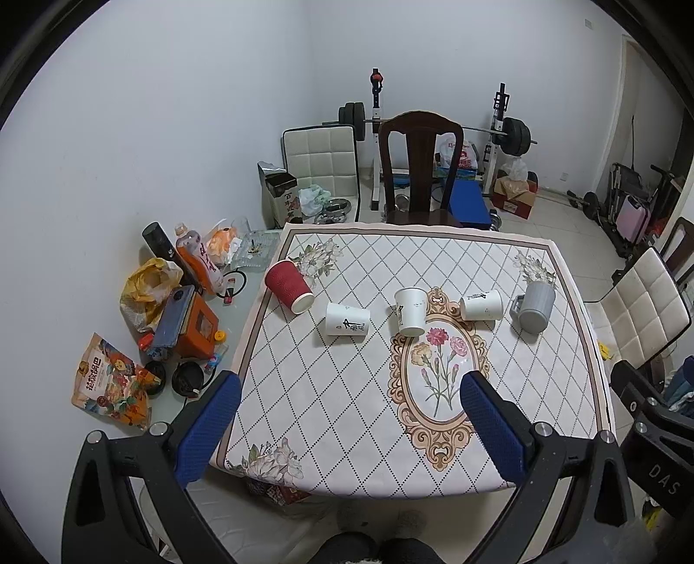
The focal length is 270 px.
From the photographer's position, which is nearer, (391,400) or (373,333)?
(391,400)

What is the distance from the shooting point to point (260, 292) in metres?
0.672

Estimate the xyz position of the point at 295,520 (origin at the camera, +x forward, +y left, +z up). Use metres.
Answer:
(0.525, 0.147, -0.625)

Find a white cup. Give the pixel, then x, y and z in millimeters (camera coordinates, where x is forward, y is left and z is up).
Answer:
(347, 319), at (531, 2, -52)

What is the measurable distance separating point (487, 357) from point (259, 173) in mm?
1168

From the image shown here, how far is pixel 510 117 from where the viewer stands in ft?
4.834

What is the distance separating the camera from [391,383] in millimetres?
499

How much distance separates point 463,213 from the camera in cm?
161.5

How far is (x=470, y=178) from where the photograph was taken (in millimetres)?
1875

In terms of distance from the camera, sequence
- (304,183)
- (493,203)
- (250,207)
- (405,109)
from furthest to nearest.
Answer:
(493,203) → (405,109) → (304,183) → (250,207)

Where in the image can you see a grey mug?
(534,306)

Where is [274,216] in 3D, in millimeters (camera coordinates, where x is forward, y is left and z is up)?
(1259, 367, 385)

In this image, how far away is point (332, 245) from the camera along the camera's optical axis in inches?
29.80

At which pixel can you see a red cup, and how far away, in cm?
(288, 291), 58.4 cm

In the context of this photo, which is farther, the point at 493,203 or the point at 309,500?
the point at 493,203

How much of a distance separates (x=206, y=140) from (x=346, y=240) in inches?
23.34

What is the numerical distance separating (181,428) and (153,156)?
743mm

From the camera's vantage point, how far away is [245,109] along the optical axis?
86.4 cm

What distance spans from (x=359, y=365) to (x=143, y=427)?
54.3 cm

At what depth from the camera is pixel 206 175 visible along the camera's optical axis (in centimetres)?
73.6

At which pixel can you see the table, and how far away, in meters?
[303,434], 0.448 meters
